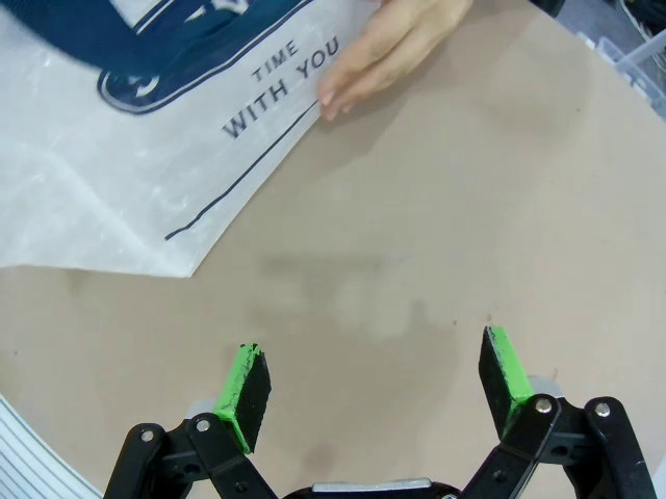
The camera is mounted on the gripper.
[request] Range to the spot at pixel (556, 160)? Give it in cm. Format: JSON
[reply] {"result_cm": 27.3}
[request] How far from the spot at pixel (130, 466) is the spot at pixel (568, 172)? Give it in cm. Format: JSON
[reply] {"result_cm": 34.4}
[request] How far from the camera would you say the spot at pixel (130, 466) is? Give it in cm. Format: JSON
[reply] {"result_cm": 7.3}
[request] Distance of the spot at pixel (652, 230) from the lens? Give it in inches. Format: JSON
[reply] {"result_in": 10.9}
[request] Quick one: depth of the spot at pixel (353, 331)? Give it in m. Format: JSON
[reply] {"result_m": 0.249}
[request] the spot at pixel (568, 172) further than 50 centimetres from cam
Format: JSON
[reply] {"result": false}
